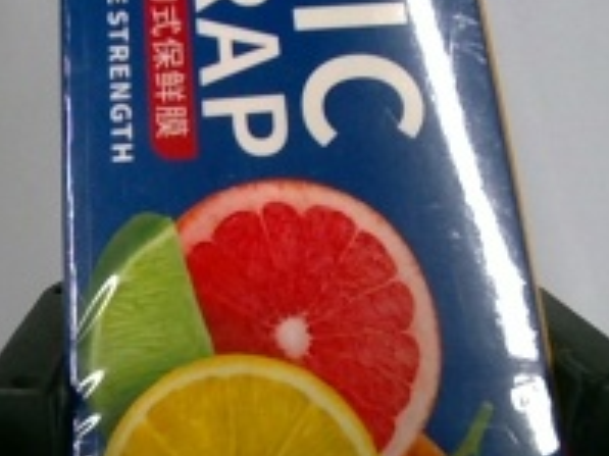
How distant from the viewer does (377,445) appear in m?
0.073

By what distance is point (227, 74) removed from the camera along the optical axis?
85 millimetres

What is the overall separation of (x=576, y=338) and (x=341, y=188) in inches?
1.37

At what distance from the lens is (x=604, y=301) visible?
290 mm

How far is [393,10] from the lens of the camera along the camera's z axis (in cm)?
9.1

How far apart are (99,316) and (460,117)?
5.1cm

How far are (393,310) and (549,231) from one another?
0.233 m

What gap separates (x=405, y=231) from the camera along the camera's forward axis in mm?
81

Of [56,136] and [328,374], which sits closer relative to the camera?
[328,374]

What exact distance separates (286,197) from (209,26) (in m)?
0.025

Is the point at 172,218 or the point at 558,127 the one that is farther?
the point at 558,127

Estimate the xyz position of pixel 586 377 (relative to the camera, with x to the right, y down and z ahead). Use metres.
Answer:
(0.031, 0.017, 0.078)

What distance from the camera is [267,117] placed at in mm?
84

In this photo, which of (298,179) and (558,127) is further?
(558,127)

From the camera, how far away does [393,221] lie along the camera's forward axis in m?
0.081

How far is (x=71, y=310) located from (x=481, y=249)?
4.9 cm

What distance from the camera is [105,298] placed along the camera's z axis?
2.94 inches

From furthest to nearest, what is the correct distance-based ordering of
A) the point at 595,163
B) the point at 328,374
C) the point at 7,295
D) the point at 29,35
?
the point at 595,163, the point at 29,35, the point at 7,295, the point at 328,374

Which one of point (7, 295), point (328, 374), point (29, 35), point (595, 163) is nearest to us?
point (328, 374)

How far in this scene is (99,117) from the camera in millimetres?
81

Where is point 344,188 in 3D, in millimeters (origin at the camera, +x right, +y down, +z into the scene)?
(5, -5, 82)

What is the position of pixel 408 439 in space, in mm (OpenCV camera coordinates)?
(11, 23, 74)
